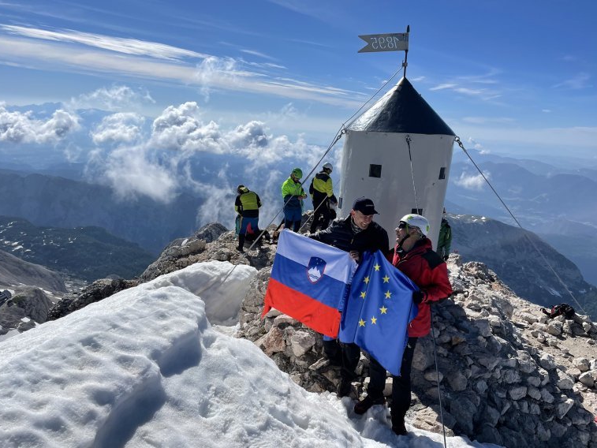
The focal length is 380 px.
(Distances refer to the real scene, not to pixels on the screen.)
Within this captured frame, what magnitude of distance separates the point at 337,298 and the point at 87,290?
1255 centimetres

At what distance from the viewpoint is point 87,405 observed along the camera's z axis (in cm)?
354

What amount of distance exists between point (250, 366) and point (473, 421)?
4.60 meters

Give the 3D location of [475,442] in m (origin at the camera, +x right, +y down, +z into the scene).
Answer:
(3.02, 3.73, 6.49)

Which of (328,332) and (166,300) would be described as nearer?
(166,300)

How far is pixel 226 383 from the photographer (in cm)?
485

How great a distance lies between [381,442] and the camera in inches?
228

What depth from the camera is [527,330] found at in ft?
45.8

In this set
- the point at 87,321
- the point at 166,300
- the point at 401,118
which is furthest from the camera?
the point at 401,118

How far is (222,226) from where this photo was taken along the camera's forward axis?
34.2 metres

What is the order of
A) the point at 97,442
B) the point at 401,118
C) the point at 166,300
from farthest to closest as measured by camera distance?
the point at 401,118 > the point at 166,300 > the point at 97,442

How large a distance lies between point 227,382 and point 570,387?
7990 mm

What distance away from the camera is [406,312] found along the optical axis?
602cm

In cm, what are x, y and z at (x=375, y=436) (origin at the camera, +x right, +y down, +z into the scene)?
(121, 334, 596)

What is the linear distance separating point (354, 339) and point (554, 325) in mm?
11483

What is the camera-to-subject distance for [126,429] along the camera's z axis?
12.3ft

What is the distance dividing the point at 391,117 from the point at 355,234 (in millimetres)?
5122

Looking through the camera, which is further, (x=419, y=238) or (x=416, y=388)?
(x=416, y=388)

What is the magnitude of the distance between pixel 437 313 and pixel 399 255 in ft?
11.2

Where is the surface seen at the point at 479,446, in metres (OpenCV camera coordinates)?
(3.03, 3.74, 6.39)

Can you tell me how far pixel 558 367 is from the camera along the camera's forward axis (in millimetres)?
10419

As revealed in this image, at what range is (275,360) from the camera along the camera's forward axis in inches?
314
